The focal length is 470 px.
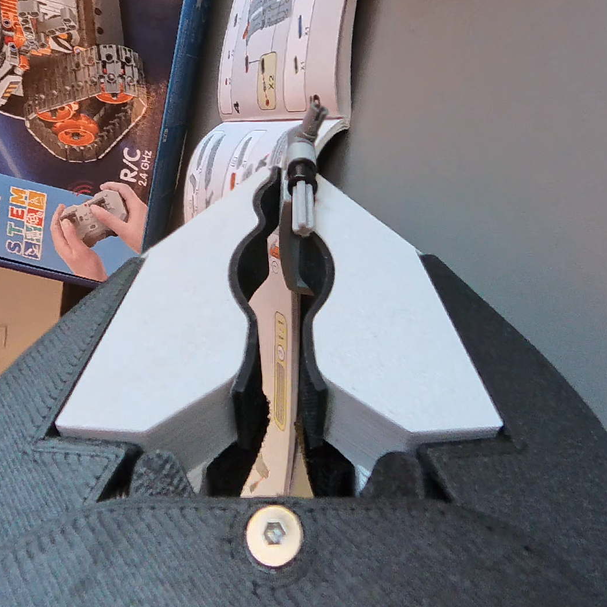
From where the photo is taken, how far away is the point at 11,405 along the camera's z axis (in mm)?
71

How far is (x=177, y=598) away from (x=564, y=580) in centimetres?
3.9

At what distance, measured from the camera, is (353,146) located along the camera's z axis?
6.15 inches

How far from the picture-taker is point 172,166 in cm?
31.5

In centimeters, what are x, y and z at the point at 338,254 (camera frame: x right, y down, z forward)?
(0.7, -1.1, 9.6)

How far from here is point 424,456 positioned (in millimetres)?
68

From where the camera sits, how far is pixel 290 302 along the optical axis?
173 millimetres

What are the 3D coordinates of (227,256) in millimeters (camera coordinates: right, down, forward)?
(-16, -11, 95)

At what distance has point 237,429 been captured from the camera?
0.079 meters

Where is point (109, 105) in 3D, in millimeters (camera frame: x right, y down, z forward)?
(-120, -123, 264)

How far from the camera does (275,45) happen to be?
184 mm

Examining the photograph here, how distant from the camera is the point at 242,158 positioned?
0.650 feet

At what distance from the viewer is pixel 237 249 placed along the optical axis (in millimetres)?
97

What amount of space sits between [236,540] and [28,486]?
0.093 feet
